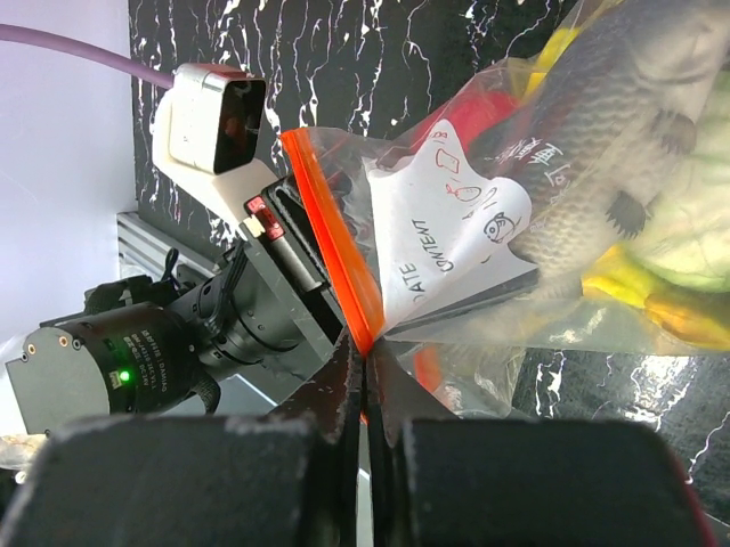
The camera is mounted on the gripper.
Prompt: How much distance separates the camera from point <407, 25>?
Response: About 351 mm

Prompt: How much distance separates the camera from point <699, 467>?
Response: About 286 mm

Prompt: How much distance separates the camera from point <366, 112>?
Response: About 393 mm

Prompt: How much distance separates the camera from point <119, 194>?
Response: About 751 mm

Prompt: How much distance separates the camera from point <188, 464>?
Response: About 32 mm

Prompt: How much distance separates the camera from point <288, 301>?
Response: About 207 mm

